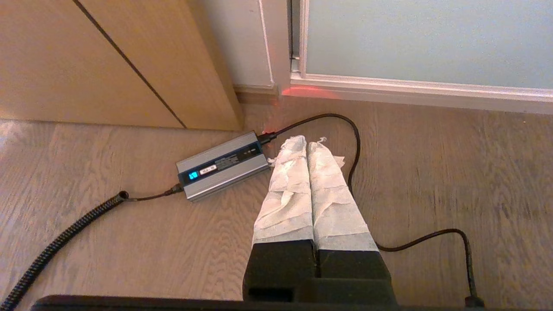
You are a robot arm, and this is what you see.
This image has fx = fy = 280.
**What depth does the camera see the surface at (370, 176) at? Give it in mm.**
743 millimeters

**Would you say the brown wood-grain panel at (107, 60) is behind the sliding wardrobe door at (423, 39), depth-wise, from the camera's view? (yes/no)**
no

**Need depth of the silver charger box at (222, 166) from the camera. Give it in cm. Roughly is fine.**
72 centimeters

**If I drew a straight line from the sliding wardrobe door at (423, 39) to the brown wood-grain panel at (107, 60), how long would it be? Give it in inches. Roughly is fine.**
25 inches

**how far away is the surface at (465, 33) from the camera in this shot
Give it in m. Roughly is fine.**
0.58 meters

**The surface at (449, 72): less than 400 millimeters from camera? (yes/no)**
no

